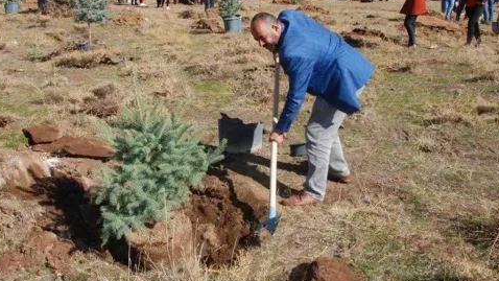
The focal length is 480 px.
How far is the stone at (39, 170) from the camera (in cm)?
432.8
